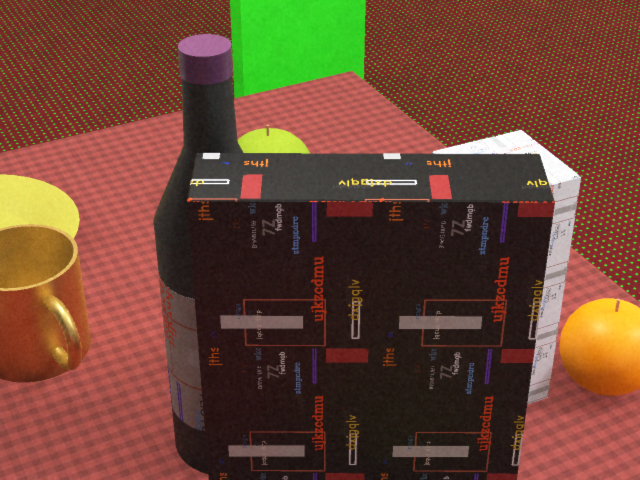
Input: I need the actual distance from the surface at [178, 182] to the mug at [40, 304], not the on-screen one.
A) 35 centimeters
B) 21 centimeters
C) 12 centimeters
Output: B)
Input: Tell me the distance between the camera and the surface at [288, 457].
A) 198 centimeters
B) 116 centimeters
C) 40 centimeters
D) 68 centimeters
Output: D)
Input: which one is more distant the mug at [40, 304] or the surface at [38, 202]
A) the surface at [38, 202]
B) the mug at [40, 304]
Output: A)
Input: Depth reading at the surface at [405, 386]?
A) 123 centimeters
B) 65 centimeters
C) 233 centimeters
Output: B)
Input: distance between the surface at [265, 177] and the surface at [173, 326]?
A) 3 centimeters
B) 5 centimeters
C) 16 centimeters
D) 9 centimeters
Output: C)
